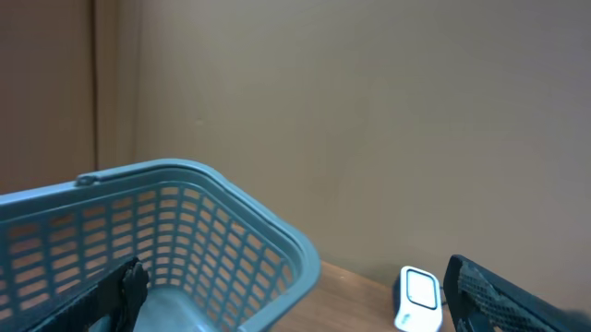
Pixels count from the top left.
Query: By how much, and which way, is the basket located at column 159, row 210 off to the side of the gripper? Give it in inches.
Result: 8.6 in left.
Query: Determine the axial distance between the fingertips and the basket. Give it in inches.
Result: 12.8 in.
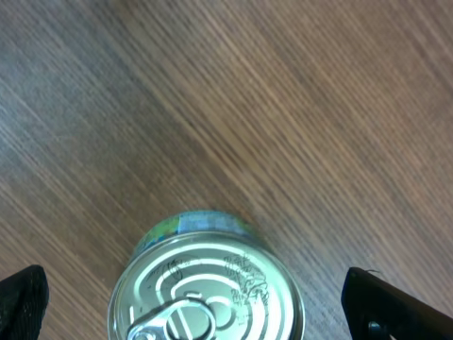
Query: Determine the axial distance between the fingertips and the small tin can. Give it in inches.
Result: 0.5 in.
